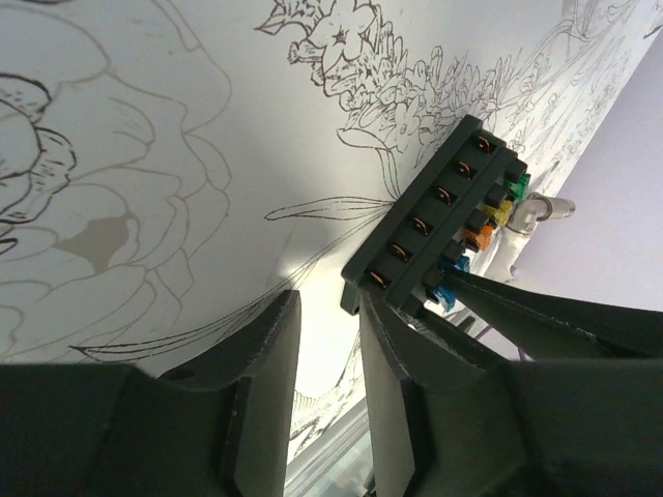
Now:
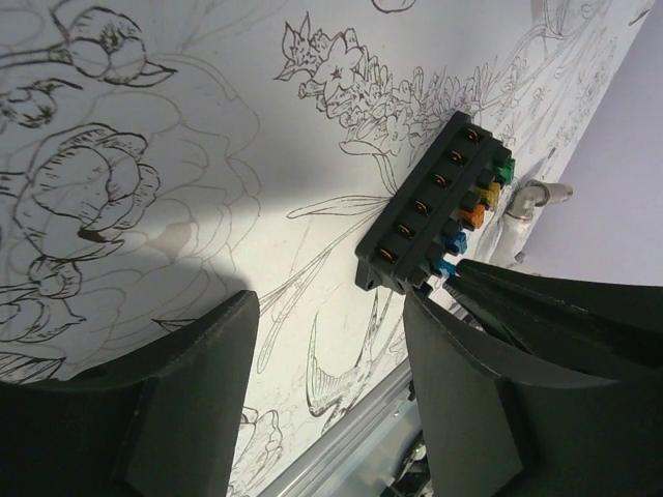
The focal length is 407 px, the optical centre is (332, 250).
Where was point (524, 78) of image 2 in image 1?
[544, 79]
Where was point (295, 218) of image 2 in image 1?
[275, 221]
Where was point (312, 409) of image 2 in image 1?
hidden
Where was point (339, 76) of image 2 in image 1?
[343, 40]
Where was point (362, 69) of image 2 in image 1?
[372, 37]
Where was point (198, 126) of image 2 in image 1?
[137, 82]
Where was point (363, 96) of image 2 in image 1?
[370, 73]
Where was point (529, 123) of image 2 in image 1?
[540, 131]
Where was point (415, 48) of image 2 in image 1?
[438, 21]
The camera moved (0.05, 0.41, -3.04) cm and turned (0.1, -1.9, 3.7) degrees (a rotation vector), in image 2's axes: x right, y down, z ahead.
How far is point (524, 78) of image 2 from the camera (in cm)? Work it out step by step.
In image 1: (544, 79)
Lens distortion: small
With the camera's turn undone = (544, 79) rotated by (-0.1, 1.9, -3.7) degrees = (550, 63)
Disparity in x = 550 - 524 = 26 px
Pixels from centre = 550 - 332 = 218 px
Depth = (focal length × move right - pixels from centre × move ahead) / disparity = (407 × 0.05 - 218 × (-3.04)) / 26 = (20.35 - (-662.72)) / 26 = 683.07 / 26 = 26.3 cm
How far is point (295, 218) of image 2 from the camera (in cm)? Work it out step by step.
In image 1: (275, 221)
Lens distortion: small
With the camera's turn undone = (275, 221) rotated by (-0.1, 1.9, -3.7) degrees = (287, 225)
Disparity in x = 287 - 295 = -8 px, too small to triangulate
Estimated depth ≈ 15.1 cm
